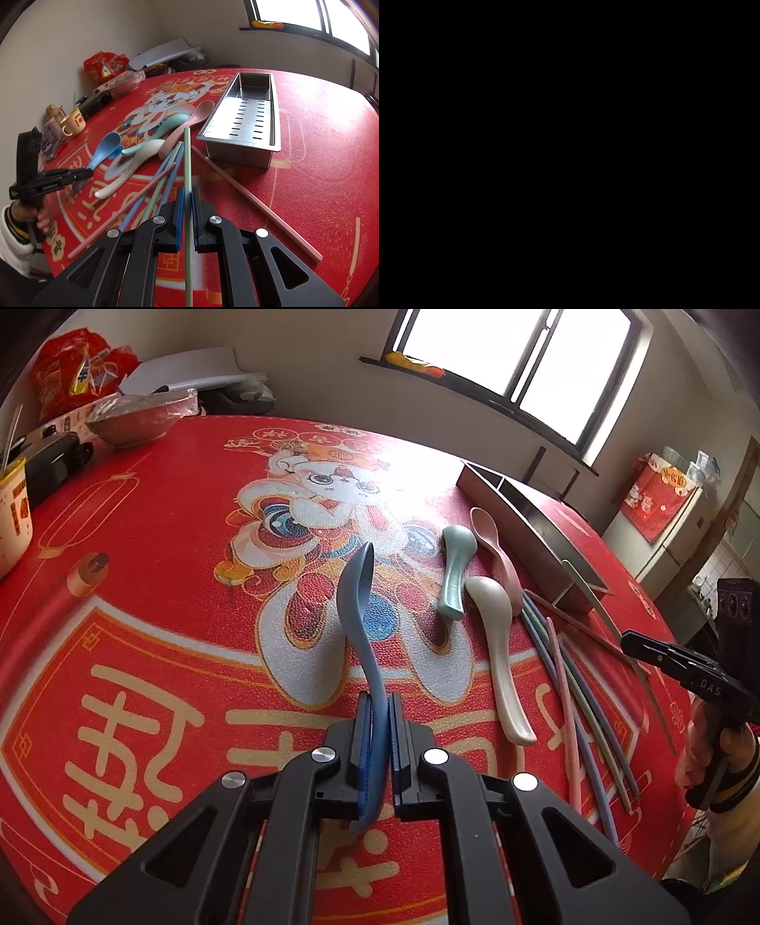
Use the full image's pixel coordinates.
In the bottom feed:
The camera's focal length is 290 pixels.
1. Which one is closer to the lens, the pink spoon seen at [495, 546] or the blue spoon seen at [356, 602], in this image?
The blue spoon
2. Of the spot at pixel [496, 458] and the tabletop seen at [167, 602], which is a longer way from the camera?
The spot at pixel [496, 458]
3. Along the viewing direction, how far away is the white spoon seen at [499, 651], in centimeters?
About 17.9 centimeters
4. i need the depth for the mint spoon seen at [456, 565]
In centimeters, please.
About 22.9 centimeters
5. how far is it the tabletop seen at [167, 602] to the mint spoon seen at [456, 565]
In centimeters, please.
About 21.1 centimeters
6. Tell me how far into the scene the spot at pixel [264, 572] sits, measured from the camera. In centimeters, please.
About 17.5 centimeters
